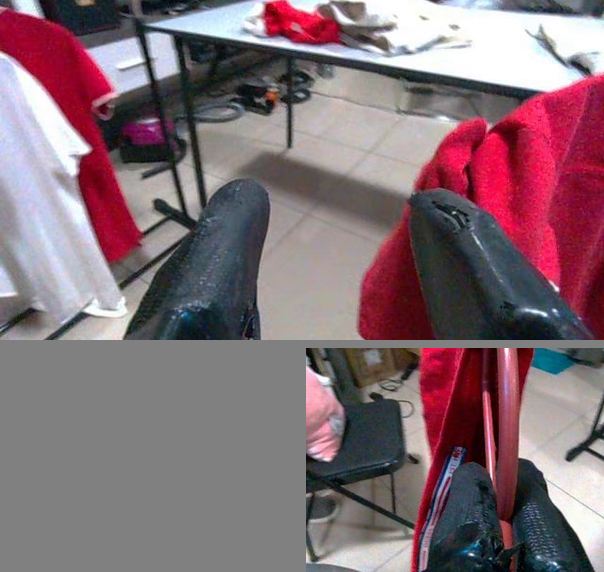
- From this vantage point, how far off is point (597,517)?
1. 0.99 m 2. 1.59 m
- 1.
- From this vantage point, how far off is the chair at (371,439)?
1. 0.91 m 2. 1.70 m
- 1.
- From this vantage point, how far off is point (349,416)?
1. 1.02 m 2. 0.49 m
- 1.
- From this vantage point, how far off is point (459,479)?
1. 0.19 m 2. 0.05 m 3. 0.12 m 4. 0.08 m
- 4.
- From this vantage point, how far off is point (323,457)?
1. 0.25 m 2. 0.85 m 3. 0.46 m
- 2.
